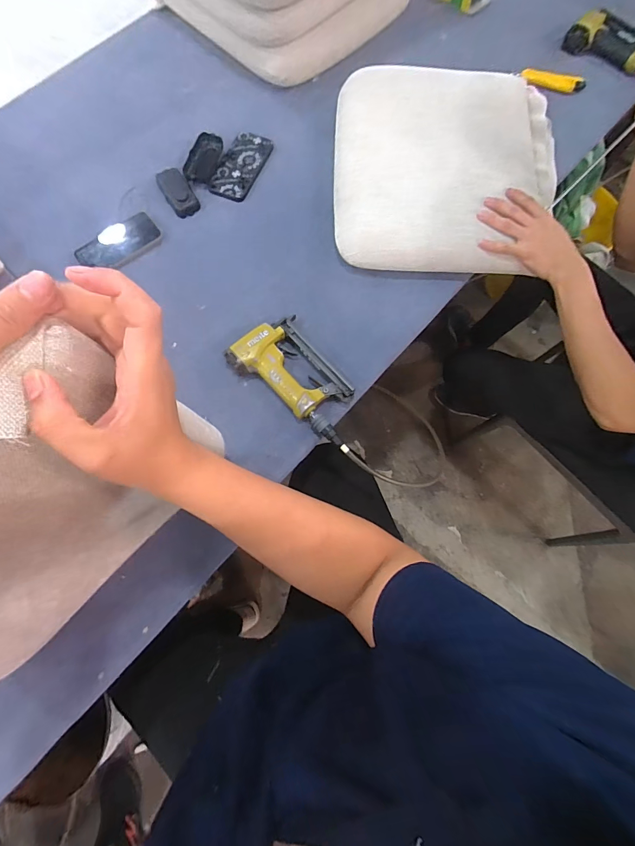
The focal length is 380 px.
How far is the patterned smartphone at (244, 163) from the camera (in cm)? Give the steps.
Edges: (256, 135), (224, 198)
Real size across the view ≈ 14.4 cm
Apparent size = sqrt((256 - 224)^2 + (198 - 135)^2) = 71 px
Depth = focal length * real size / apparent size = 380 * 14.4 / 71 = 77.1 cm
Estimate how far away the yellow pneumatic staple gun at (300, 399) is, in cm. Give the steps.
Edges: (226, 350), (345, 444)
Real size across the view ≈ 25.1 cm
Apparent size = sqrt((345 - 226)^2 + (444 - 350)^2) = 152 px
Depth = focal length * real size / apparent size = 380 * 25.1 / 152 = 62.8 cm
